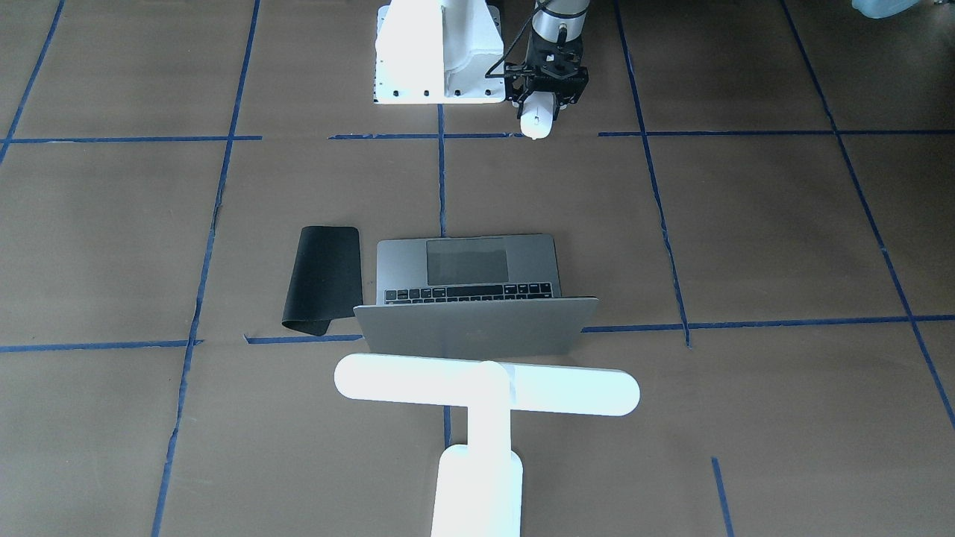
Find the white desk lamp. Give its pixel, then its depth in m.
(479, 486), 0.422 m
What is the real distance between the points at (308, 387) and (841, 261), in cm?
94.1
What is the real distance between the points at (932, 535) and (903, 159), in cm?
69.3
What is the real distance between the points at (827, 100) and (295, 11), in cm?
114.6
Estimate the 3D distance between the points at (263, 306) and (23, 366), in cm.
35.7
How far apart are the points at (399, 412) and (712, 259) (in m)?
0.60
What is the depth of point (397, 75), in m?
1.04
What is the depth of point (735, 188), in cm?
97.6
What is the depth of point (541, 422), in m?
0.78
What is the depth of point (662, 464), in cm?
76.5
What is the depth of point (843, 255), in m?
0.92
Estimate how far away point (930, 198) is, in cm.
98.7
